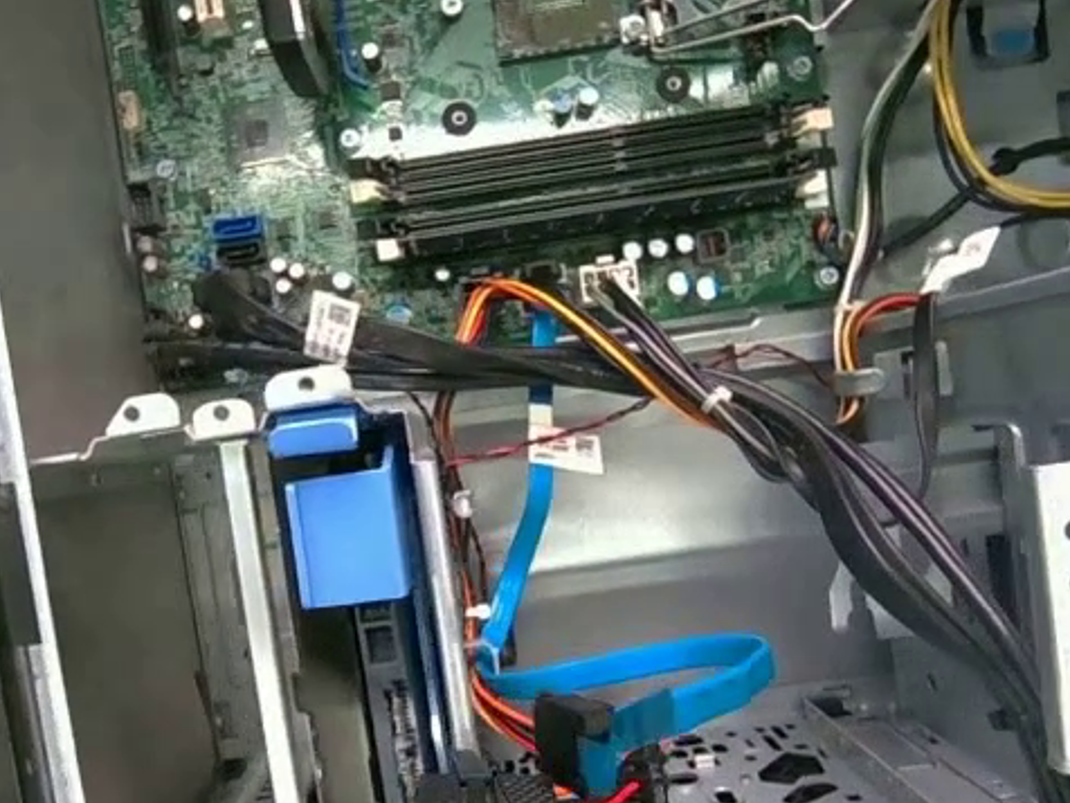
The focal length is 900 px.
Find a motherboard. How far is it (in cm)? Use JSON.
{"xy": [385, 115], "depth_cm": 31.2}
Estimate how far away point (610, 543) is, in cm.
33.5
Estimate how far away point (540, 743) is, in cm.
18.8
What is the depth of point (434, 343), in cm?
24.8
